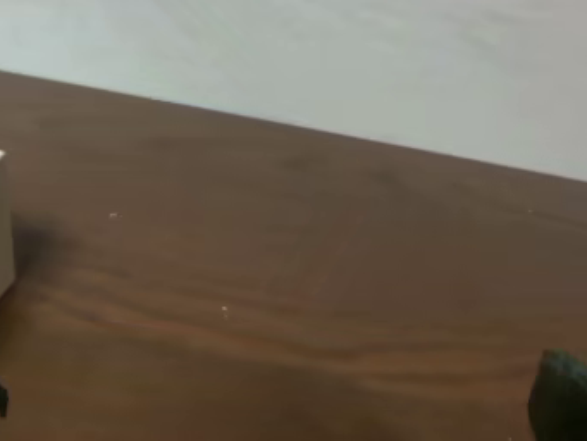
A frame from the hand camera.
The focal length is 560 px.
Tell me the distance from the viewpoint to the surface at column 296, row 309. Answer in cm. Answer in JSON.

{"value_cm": 37.4}

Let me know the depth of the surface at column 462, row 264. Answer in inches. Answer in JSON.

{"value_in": 18.0}

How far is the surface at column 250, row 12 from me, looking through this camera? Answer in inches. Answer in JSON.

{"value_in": 21.6}

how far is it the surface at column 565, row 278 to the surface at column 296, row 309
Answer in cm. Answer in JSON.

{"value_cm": 23.7}

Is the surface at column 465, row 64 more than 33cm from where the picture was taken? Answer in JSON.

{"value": true}

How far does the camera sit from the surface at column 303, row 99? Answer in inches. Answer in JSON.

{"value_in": 23.5}

